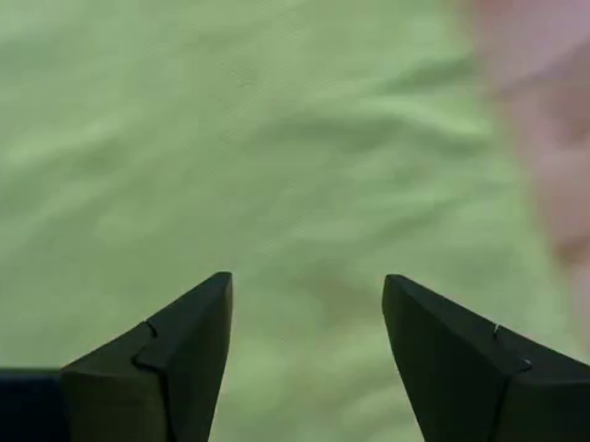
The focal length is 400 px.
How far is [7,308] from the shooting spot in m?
0.134

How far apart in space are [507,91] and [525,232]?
0.207ft

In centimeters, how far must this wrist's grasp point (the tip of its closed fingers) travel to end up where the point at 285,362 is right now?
6.0

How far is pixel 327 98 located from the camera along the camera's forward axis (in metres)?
0.162

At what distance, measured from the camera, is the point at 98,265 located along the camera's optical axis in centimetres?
14.3

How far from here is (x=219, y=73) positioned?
154 mm

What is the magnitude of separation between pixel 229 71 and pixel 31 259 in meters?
0.101

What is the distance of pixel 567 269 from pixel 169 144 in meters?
0.182

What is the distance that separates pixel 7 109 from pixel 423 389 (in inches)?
6.30

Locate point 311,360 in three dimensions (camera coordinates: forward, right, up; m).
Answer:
(0.158, 0.006, -0.056)

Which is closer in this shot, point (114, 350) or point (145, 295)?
point (114, 350)

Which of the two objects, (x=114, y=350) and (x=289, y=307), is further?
(x=289, y=307)

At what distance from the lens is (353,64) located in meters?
0.165

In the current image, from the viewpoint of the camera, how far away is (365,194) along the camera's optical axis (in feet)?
0.540

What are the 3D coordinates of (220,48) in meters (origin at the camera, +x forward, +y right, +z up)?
(0.154, -0.029, 0.067)

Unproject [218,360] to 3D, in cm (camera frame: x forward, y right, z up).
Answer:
(8.7, -1.7, -3.1)

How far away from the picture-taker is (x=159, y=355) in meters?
0.060

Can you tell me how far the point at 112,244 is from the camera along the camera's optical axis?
14.5 centimetres

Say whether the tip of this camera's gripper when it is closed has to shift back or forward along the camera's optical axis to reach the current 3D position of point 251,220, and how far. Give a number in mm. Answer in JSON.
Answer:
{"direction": "forward", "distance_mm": 46}

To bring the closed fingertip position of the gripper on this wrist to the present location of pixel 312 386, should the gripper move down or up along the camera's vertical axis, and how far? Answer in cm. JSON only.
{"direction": "down", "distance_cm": 4.6}

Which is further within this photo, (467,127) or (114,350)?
(467,127)

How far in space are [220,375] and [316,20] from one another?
13.9cm

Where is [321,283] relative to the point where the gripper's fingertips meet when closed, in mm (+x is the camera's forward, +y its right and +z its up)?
(50, 5, -5)

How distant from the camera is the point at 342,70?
16.4cm

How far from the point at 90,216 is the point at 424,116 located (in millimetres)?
140
